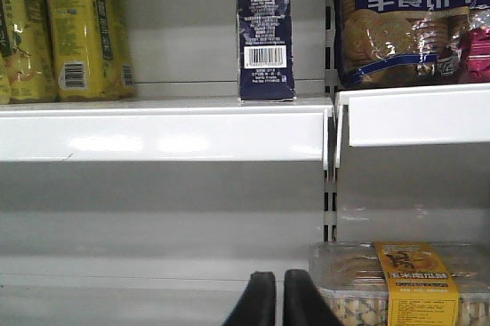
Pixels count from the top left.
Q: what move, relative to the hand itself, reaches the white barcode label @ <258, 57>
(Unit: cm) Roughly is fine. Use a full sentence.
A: The TCP reaches the white barcode label @ <258, 57> after a tool-frame translation of 1 centimetre to the left, 5 centimetres up and 24 centimetres forward.
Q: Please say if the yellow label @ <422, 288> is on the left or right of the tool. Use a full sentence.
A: Horizontally, the yellow label @ <422, 288> is offset from the gripper to the right.
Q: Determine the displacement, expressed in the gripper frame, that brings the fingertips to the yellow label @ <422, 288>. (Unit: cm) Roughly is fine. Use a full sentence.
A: The fingertips will meet the yellow label @ <422, 288> after a gripper-frame move of 16 centimetres right, 19 centimetres down and 30 centimetres forward.
